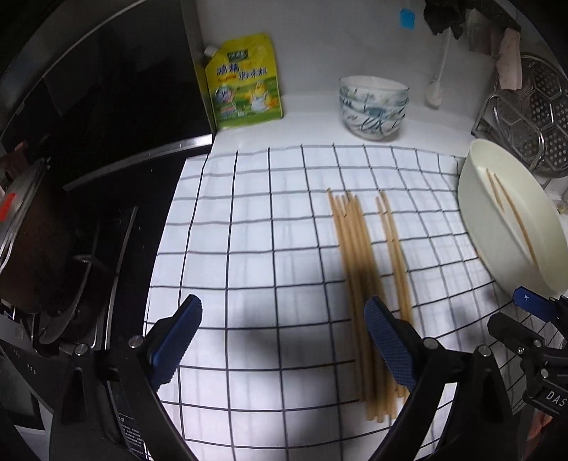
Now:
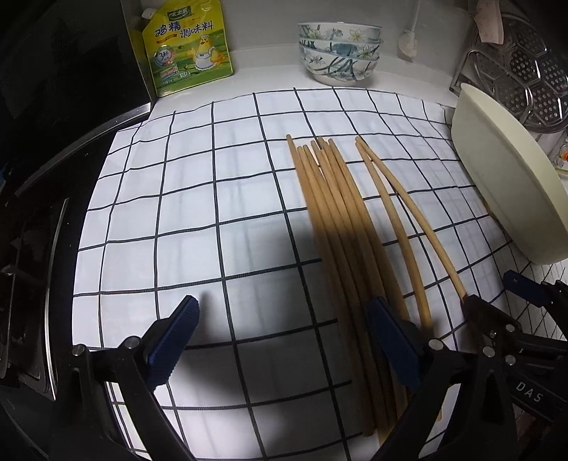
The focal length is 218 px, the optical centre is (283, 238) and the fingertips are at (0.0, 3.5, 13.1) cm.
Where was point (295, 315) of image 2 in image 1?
[320, 316]
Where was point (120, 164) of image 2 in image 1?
[193, 191]
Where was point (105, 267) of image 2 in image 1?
[185, 269]
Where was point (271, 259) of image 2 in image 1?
[308, 278]
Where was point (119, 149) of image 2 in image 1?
[190, 176]
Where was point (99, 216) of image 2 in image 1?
[178, 230]
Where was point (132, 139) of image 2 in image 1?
[202, 170]
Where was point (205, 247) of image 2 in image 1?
[263, 265]
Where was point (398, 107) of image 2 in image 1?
[415, 162]
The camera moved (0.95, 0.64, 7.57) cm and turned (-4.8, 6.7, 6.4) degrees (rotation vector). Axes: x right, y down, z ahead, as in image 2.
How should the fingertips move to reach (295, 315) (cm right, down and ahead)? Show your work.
Same point in image 1: (320, 316)
Lens distortion: too large to triangulate
Depth ≈ 11.8 cm
Right of the camera ≈ 0.7 cm
Down from the camera ≈ 4.4 cm
From the fingertips = (right, down, depth) − fingertips = (0.7, 4.4, 11.8) − (0.0, 3.5, 13.1) = (0.7, 0.9, -1.3) cm
Would the fingertips close on that exact spot? yes
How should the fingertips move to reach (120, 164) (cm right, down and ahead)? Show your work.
Same point in image 1: (193, 191)
Lens distortion: too large to triangulate
Depth ≈ 16.2 cm
Right of the camera ≈ -16.2 cm
Down from the camera ≈ -7.3 cm
From the fingertips = (right, down, depth) − fingertips = (-16.2, -7.3, 16.2) − (0.0, 3.5, 13.1) = (-16.2, -10.8, 3.1) cm
Would the fingertips close on that exact spot? no
